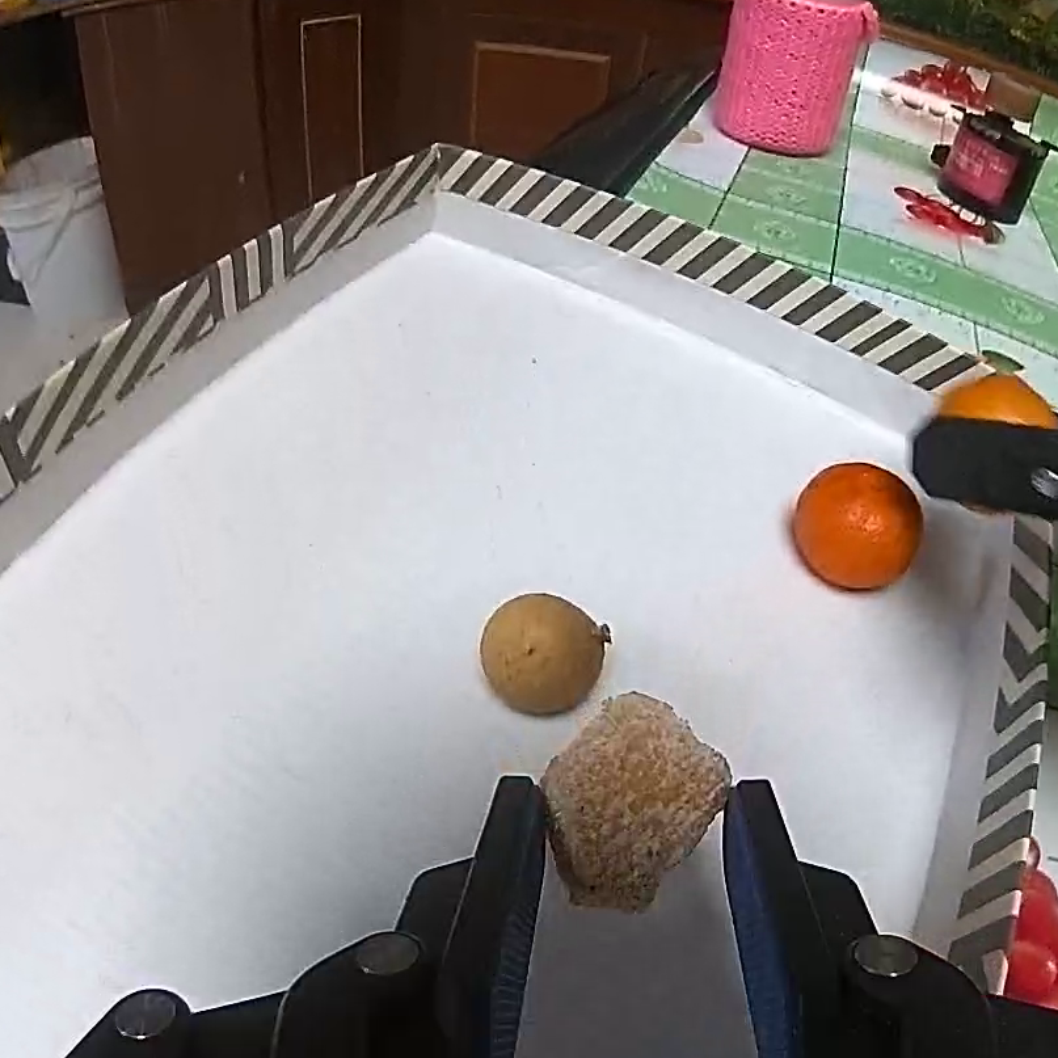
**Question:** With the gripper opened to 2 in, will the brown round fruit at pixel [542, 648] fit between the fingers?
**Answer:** Yep.

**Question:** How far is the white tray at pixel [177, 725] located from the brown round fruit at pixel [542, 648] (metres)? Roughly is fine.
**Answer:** My estimate is 0.08 m.

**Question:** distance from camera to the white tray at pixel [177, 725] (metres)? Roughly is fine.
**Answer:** 0.14 m.

